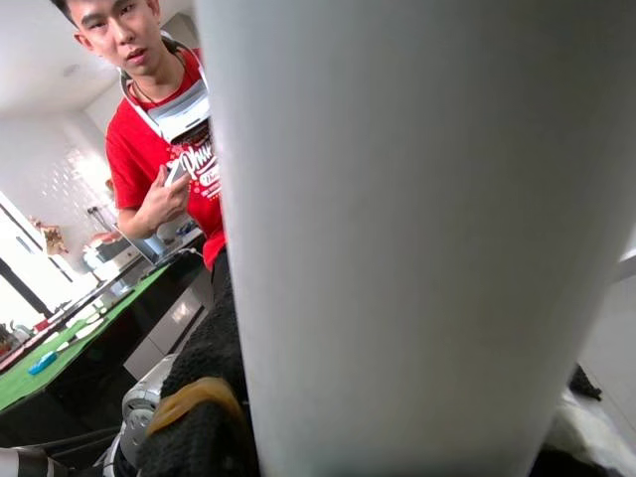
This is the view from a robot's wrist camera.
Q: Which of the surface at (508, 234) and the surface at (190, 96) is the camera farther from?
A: The surface at (190, 96)
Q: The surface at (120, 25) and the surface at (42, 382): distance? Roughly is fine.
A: Around 75 cm
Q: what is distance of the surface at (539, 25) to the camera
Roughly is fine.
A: Around 4 cm
